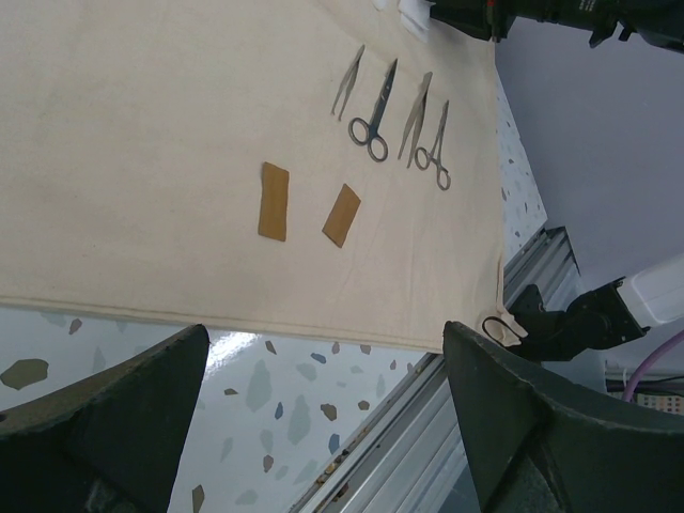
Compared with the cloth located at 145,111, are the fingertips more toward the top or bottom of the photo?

Bottom

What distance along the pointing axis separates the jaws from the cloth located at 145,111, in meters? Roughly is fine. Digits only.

0.17

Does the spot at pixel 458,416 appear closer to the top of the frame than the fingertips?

No

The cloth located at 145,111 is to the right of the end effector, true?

No

